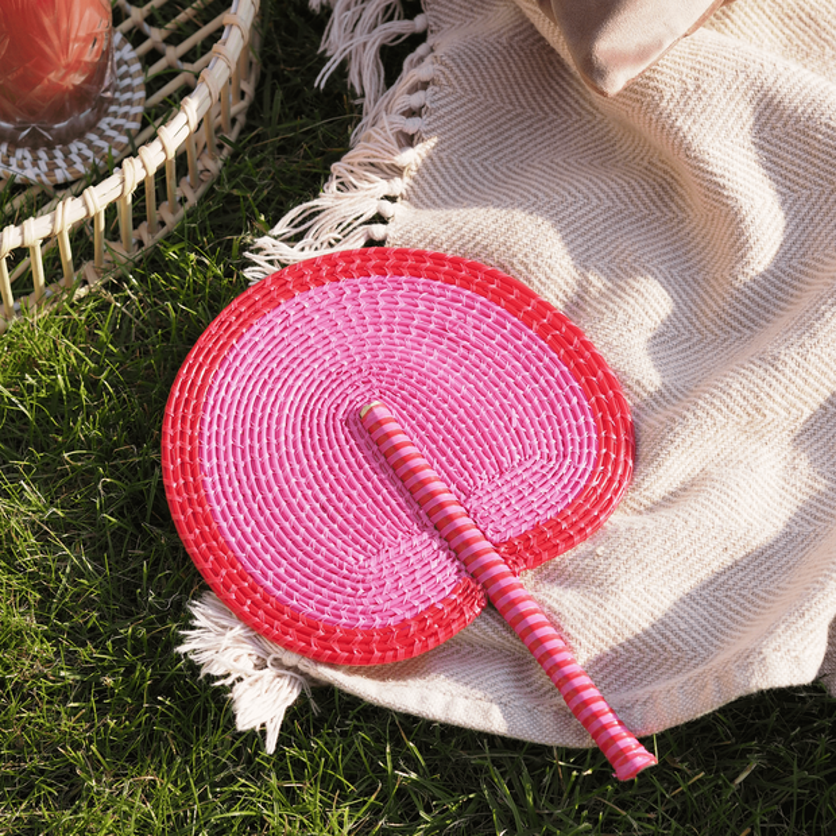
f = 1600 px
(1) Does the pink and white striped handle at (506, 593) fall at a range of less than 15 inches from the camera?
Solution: No
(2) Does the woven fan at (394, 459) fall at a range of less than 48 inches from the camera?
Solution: Yes
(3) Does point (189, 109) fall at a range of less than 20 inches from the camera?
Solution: No
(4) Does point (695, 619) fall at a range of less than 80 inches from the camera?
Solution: Yes
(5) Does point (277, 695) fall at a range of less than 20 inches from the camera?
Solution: No
